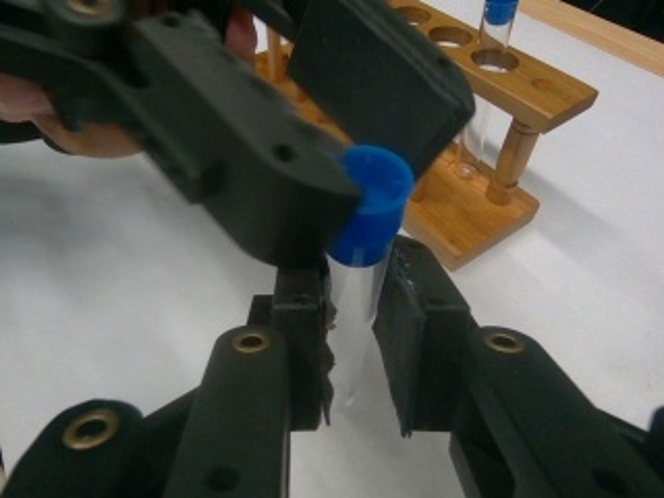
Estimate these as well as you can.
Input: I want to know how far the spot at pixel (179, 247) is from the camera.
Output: It's 256mm away.
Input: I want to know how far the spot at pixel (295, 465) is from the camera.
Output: It's 184mm away.
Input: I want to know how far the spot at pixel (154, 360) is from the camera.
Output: It's 212mm away.
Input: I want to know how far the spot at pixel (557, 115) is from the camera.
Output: It's 197mm away.
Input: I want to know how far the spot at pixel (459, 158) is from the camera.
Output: It's 272mm away.
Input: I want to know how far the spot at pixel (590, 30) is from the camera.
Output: It's 465mm away.
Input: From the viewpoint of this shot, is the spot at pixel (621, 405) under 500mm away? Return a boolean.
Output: true
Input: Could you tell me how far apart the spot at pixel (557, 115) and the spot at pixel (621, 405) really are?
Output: They're about 130mm apart.
